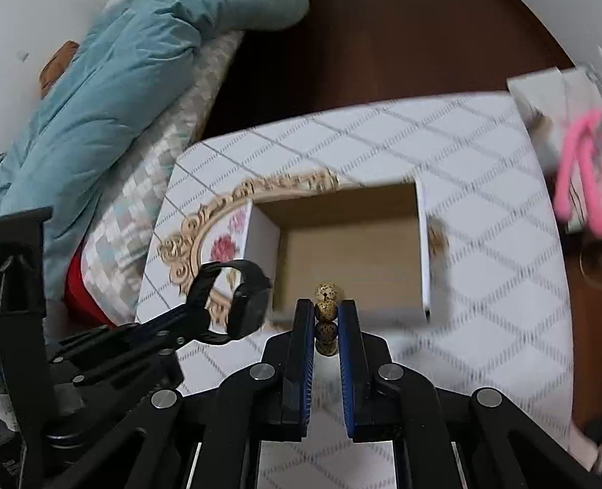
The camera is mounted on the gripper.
Could you tell me how far apart the point at column 205, row 244 and the point at column 294, row 79 really are?
a. 537 mm b. 1028 mm
=> b. 1028 mm
The point at column 337, row 147 from the point at column 451, row 386, distance?
a. 322 mm b. 133 mm c. 207 mm d. 500 mm
=> a. 322 mm
Is the point at column 294, row 79 or the point at column 205, row 244 the nearer one?
a. the point at column 294, row 79 b. the point at column 205, row 244
=> b. the point at column 205, row 244
From the camera, how far is the point at column 451, row 386?
a. 525 mm b. 259 mm
=> b. 259 mm
What depth does the camera see the point at column 337, row 147 at?
a. 1527 mm b. 795 mm c. 414 mm d. 2932 mm
=> c. 414 mm
